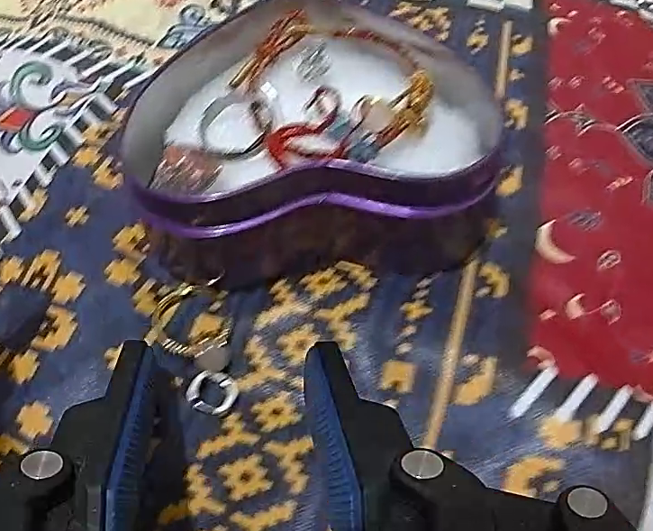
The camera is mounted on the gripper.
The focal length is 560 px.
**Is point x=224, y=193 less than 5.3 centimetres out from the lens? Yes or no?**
No.

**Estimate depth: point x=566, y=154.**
About 17 centimetres.

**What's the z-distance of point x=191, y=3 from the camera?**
About 21 centimetres.

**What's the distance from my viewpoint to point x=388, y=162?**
About 14 centimetres.

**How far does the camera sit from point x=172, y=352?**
About 13 centimetres.

